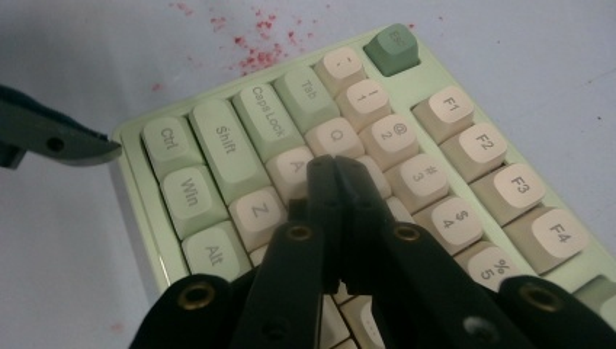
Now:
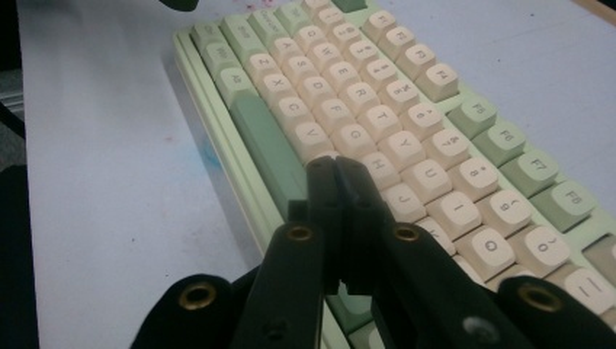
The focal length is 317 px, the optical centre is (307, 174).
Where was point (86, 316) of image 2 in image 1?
out of view
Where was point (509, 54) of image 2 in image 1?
[612, 104]
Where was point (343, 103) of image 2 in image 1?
hidden
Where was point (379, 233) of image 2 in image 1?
on the gripper
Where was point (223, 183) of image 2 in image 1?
out of view
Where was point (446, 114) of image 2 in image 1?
hidden
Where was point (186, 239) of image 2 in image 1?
out of view
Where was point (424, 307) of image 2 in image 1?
on the gripper
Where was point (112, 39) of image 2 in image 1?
hidden
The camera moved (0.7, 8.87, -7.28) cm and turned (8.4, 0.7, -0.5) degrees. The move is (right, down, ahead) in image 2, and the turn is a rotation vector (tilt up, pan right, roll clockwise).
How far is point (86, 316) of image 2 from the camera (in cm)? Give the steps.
Match in image 1: out of view, so can't triangulate
Estimated depth ~ 12.2 cm
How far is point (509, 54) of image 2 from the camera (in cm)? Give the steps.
Match in image 1: (612, 104)
Lens distortion: small
With the camera's turn undone = (612, 104) rotated by (-8.4, -0.7, 0.5) degrees = (599, 155)
Disparity in y = 155 - 54 = 101 px
Pixels from centre = 155 - 174 = -19 px
Depth = (focal length * move down - pixels from centre * move ahead) / disparity = (317 * 8.87 - (-19) * (-7.28)) / 101 = (2811.79 - 138.32) / 101 = 2673.47 / 101 = 26.5 cm
